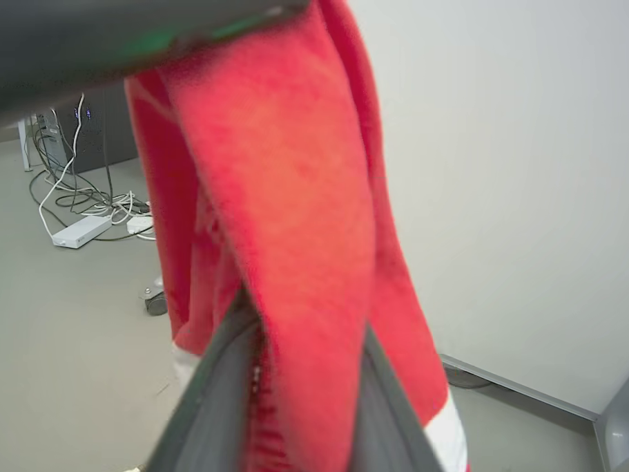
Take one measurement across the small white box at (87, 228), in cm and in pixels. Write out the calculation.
Real size: about 19.5 cm
Edge pixels: (58, 245), (109, 217)
Size in pixels = sqrt((109 - 58)^2 + (245 - 217)^2) = 58 px
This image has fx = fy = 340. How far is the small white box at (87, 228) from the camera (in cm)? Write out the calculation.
Distance = focal length * real size / size in pixels = 340 * 19.5 / 58 = 114.3 cm
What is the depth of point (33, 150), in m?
1.737
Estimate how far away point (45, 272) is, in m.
0.980
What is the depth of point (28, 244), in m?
1.104
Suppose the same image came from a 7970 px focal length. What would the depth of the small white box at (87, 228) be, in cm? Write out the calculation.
Distance = focal length * real size / size in pixels = 7970 * 19.5 / 58 = 2679.6 cm
